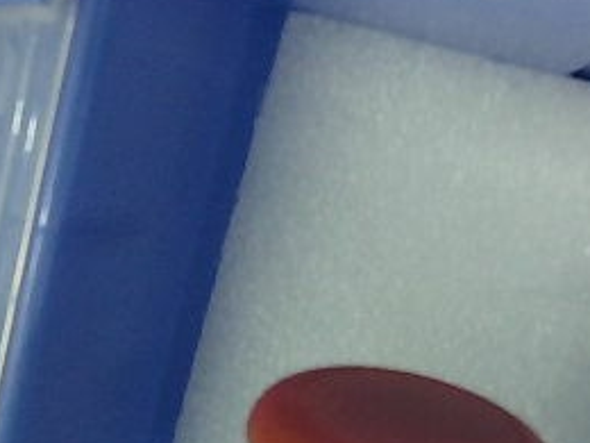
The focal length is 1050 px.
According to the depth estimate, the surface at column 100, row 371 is 18 centimetres from the camera.
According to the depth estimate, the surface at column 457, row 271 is 20 centimetres from the camera.
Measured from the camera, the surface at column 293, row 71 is 20 centimetres away.
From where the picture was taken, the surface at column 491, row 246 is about 20 centimetres away.
